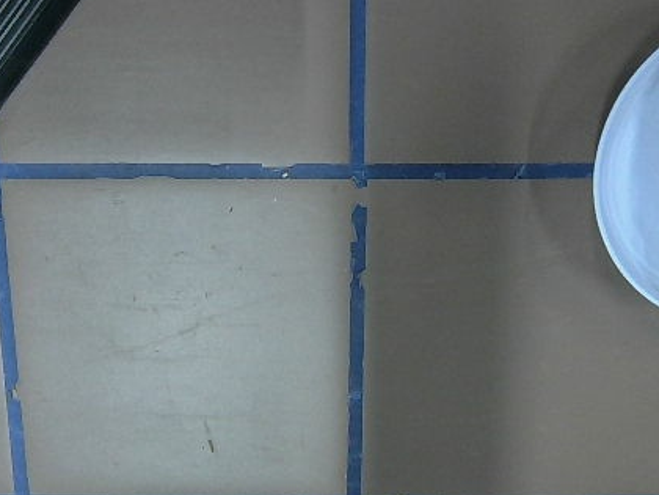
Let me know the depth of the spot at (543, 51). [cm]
46.4
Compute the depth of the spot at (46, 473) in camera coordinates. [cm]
51.3
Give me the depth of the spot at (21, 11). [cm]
43.2
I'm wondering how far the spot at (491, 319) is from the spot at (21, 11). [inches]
13.9
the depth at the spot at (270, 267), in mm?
488
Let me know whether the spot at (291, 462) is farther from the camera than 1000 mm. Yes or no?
No.
